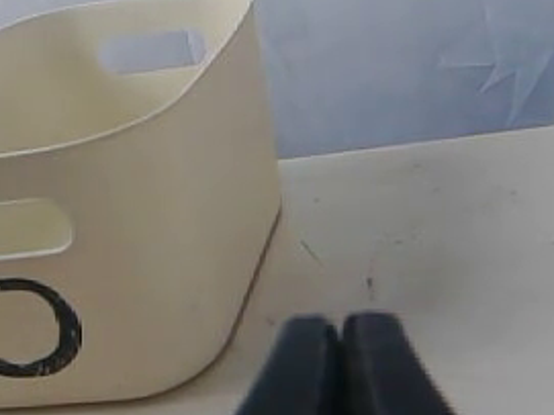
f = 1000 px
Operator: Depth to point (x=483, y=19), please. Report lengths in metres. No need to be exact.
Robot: About 0.79 metres
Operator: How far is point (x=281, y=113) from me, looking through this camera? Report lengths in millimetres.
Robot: About 875 millimetres
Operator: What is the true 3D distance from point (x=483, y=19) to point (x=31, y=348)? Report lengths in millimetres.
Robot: About 463 millimetres
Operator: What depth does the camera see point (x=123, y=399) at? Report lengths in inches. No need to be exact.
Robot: About 20 inches
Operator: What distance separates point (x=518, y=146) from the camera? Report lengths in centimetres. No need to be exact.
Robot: About 68 centimetres
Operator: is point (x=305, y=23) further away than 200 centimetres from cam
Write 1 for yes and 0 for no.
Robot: 0
